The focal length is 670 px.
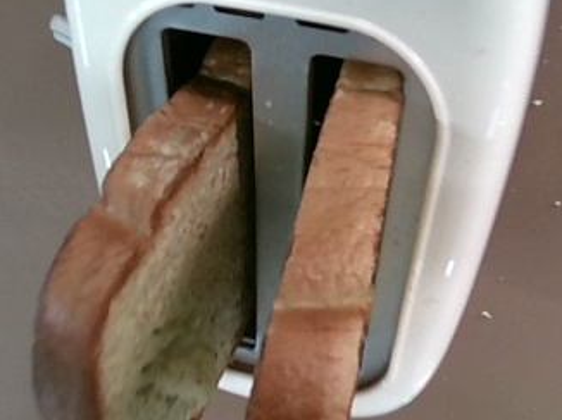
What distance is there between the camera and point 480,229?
0.194m

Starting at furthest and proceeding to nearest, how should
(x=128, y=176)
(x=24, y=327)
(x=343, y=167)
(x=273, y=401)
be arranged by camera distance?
(x=24, y=327) > (x=128, y=176) > (x=343, y=167) > (x=273, y=401)

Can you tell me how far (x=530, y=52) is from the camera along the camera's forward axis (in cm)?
15.9

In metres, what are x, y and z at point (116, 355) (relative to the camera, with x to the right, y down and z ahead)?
(-0.040, 0.035, 0.164)

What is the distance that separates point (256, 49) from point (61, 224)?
36.0cm

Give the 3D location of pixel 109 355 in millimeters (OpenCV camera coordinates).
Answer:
(-41, 35, 161)

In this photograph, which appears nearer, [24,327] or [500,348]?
[500,348]

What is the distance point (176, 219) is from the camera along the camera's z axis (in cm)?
17.6

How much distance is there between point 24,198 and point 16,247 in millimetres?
59

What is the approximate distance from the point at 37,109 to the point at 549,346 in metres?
0.366

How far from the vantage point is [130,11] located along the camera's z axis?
0.176m

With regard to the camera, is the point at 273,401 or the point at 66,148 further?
the point at 66,148

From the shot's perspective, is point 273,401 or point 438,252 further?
point 438,252

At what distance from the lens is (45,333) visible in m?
0.157

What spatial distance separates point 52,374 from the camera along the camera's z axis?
16.0 cm

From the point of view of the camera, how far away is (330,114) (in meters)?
0.160

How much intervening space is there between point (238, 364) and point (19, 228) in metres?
0.313

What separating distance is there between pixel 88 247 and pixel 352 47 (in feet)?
0.263

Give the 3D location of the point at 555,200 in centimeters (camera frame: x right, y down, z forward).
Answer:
(15.3, -0.5, 36.1)

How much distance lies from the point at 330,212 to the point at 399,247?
0.067 metres

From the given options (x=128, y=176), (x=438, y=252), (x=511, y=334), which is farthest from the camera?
(x=511, y=334)

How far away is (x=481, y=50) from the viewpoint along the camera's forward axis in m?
0.154

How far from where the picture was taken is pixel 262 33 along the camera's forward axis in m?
0.174
